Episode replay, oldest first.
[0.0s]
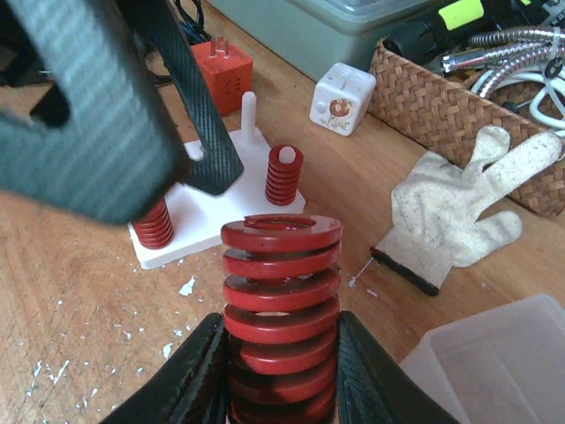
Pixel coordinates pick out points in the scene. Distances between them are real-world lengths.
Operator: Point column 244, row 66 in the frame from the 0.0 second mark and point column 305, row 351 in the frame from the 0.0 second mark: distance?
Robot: approx. 36.9 cm
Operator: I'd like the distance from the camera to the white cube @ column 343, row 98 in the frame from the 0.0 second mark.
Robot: approx. 37.9 cm
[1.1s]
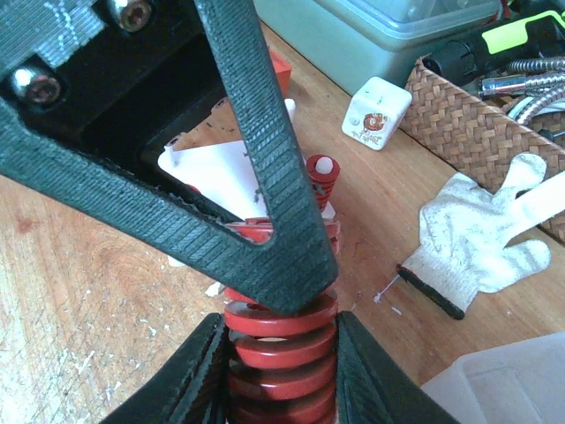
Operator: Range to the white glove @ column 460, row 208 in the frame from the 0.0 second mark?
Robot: approx. 33.7 cm
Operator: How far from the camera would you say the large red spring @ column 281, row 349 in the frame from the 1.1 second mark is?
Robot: approx. 7.7 cm
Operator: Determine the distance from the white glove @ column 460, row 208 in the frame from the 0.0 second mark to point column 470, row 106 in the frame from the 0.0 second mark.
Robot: approx. 10.7 cm
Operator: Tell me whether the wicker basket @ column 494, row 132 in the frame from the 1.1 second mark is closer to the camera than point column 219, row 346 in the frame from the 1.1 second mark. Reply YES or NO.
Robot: NO
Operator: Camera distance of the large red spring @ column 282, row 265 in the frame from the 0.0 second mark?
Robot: approx. 7.2 cm
